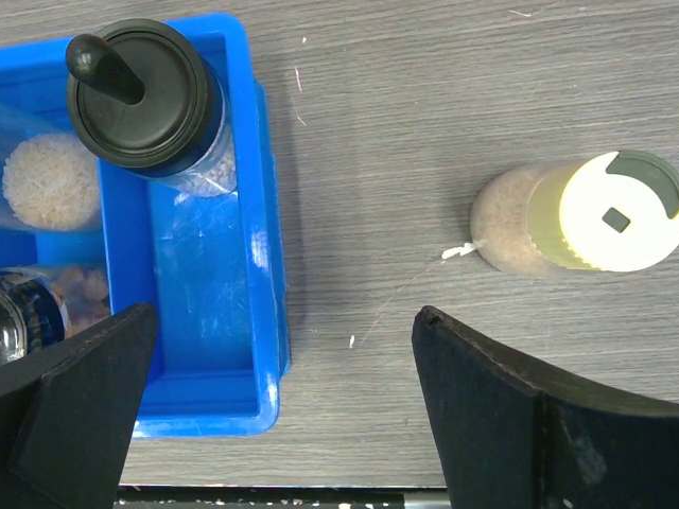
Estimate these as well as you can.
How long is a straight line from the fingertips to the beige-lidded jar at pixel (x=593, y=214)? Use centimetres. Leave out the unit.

12.7

